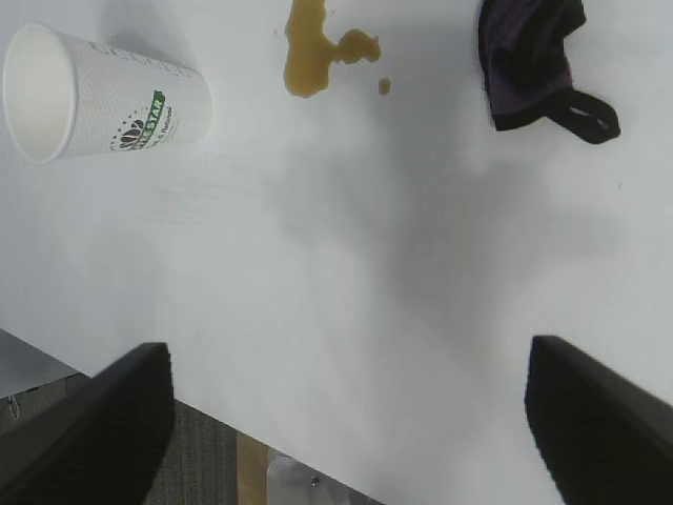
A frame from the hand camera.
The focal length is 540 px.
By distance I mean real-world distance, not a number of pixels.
the spot at (408,367) to the spot at (594,368) straight line: 23.7 centimeters
the spot at (472,338) to the spot at (527,42) straight line: 15.7 centimeters
the spot at (153,467) to the spot at (538,44) straight line: 22.9 centimeters
